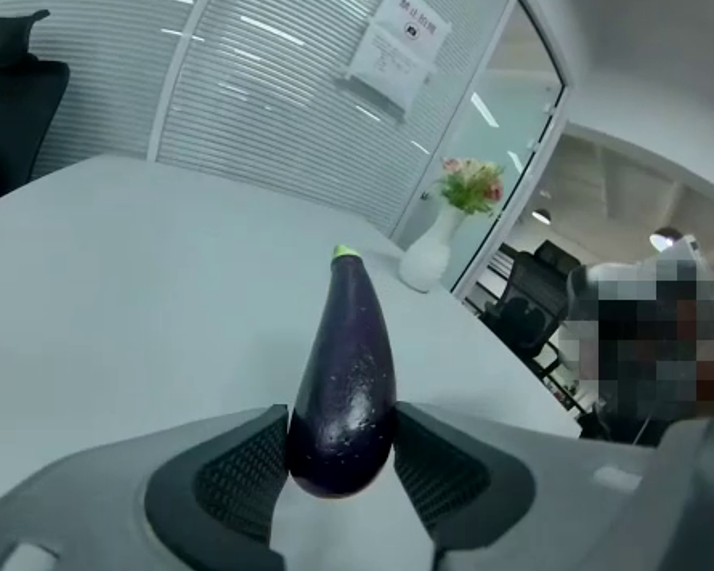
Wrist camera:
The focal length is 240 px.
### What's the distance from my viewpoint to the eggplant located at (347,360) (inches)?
4.0 inches.

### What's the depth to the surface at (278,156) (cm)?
81.0 centimeters.

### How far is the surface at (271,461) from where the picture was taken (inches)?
2.9 inches.

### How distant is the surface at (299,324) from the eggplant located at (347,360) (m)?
0.198 meters.

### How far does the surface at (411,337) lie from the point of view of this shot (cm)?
37.2 centimeters.

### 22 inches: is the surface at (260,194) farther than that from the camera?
Yes.

